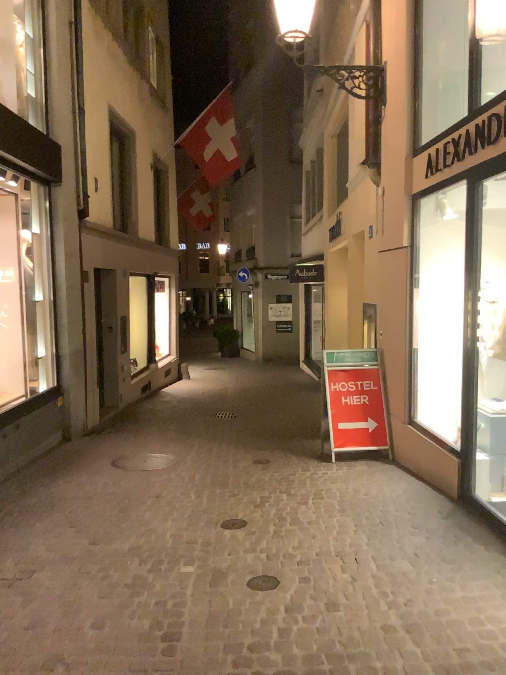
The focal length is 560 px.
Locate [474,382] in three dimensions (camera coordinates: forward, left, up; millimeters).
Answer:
(4133, -1641, -385)

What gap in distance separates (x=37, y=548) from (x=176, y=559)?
96cm

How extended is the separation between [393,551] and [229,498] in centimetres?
157

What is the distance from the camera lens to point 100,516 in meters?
4.29

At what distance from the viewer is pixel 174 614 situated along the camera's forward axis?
290 centimetres

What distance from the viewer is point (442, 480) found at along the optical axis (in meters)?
4.47

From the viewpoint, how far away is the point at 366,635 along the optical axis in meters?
2.67

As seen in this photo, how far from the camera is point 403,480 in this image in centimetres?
495

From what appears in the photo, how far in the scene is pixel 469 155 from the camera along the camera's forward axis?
405 centimetres

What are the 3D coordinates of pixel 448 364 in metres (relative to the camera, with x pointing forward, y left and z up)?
(4.40, -1.54, -0.27)

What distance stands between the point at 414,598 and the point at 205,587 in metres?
1.14

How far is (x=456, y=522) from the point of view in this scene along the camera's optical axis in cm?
395

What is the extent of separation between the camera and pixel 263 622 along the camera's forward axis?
280cm

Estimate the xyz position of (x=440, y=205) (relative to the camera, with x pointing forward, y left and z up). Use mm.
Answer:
(4441, -1492, 986)

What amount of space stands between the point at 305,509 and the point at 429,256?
2.27 metres

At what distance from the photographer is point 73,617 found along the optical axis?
287 centimetres
